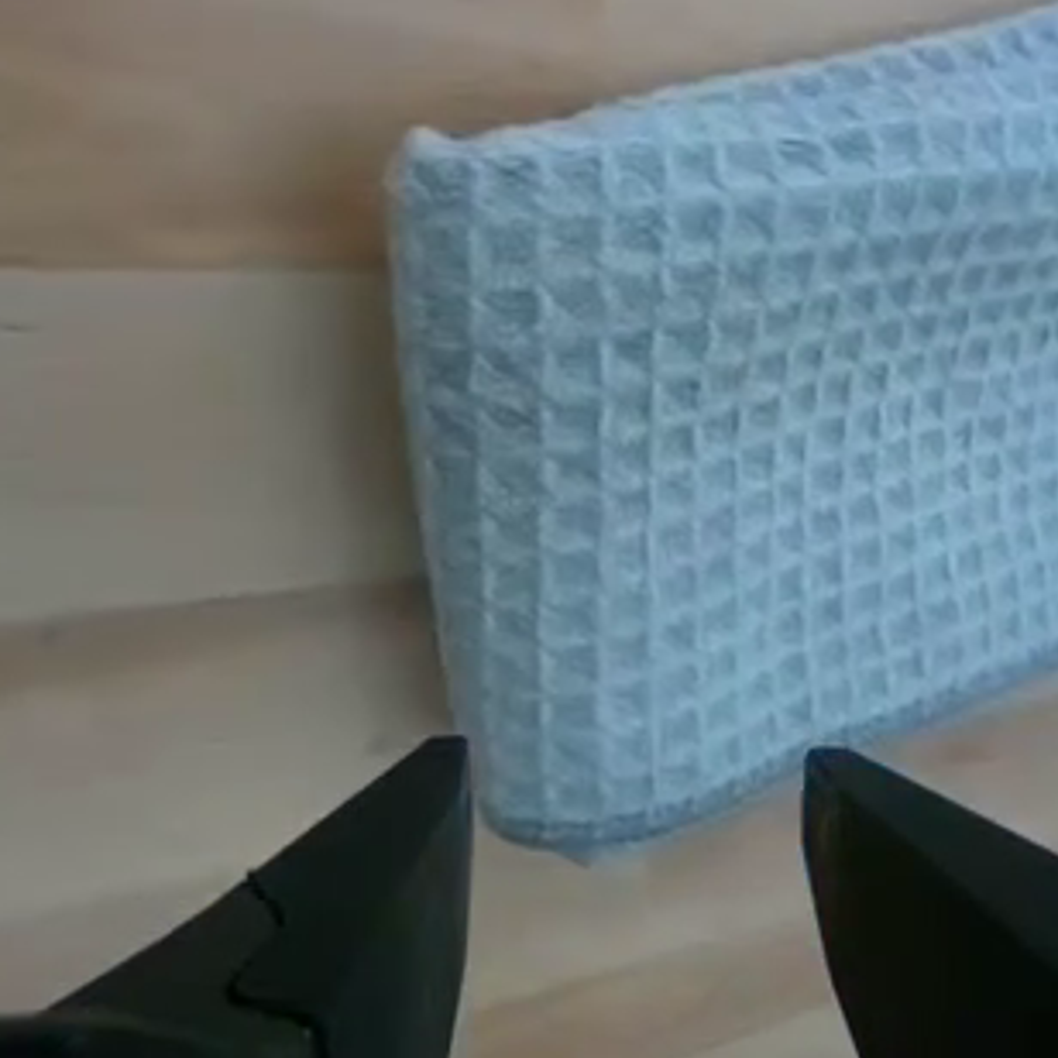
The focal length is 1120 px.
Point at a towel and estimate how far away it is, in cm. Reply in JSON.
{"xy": [877, 321], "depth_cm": 15.5}
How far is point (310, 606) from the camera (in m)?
0.16
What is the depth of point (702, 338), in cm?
14.1
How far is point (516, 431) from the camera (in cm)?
13.6
